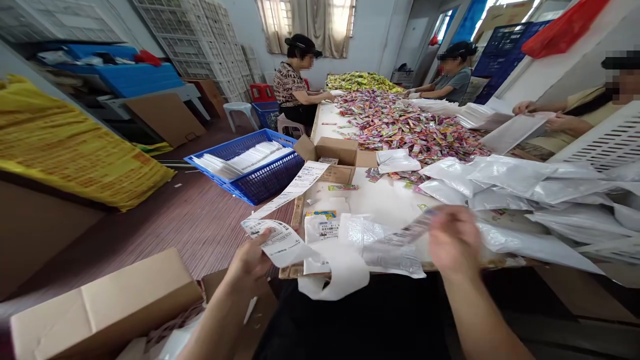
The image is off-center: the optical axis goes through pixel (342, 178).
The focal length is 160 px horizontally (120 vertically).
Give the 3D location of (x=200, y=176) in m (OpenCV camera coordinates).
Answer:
(-1.376, -0.020, 1.546)

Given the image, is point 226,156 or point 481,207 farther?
point 226,156

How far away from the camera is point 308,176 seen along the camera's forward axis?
0.485 metres

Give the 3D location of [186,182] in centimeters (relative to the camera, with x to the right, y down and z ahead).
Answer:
(-152.2, 4.7, 155.3)

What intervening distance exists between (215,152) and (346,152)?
1064 millimetres

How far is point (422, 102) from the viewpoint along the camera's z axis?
131.8 centimetres

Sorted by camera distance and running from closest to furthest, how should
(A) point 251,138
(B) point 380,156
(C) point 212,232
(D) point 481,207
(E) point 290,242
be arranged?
(E) point 290,242 < (D) point 481,207 < (B) point 380,156 < (C) point 212,232 < (A) point 251,138

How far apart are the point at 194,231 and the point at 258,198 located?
0.494m

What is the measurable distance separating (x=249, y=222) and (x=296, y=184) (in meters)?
0.174

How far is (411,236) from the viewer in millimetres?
229

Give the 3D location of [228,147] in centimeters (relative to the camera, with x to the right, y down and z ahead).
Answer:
(-86.4, -31.5, 121.9)

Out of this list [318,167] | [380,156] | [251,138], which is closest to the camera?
[318,167]

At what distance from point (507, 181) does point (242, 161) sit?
1495 millimetres

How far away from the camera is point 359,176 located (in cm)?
67.4

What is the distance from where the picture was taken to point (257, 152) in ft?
4.311

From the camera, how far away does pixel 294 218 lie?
1.542 ft

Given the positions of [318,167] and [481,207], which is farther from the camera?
[481,207]

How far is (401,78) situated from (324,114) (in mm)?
3736

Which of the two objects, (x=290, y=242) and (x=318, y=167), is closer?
(x=290, y=242)

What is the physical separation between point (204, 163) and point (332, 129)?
784 millimetres

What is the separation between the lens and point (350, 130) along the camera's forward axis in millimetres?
1046

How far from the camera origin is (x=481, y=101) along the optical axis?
2886mm

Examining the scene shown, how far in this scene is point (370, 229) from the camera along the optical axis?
1.330 ft
